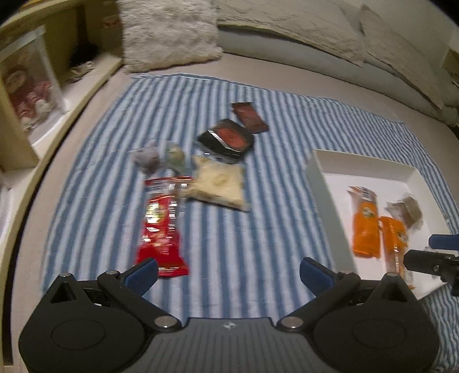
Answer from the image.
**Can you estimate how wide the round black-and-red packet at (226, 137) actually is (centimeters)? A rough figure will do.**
about 7 centimeters

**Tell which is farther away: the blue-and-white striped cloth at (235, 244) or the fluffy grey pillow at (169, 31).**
the fluffy grey pillow

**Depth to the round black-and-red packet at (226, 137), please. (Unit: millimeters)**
about 333 millimeters

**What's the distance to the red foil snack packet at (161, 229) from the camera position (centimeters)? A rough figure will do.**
about 23 centimeters

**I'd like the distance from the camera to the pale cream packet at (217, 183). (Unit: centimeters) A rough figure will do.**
about 28 centimeters

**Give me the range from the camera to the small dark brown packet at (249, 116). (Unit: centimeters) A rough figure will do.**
about 41 centimeters

